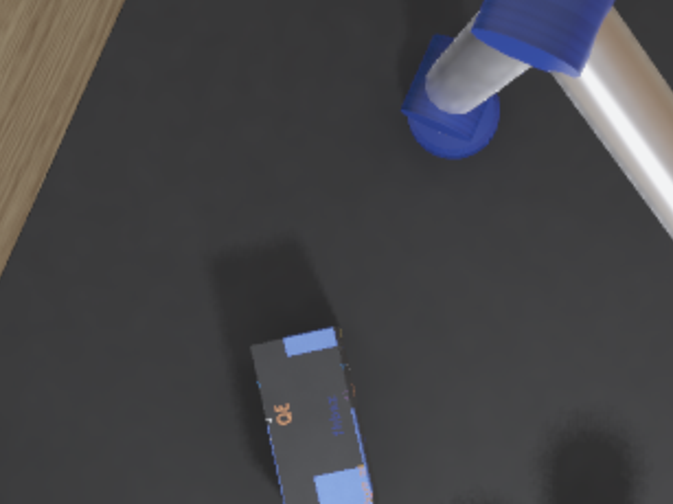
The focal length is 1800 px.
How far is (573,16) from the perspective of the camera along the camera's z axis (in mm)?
807

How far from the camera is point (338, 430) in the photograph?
52.56 inches

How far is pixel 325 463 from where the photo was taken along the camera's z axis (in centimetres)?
133.4

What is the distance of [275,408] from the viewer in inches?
52.72

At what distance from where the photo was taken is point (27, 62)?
2137mm

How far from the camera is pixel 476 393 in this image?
140.5cm
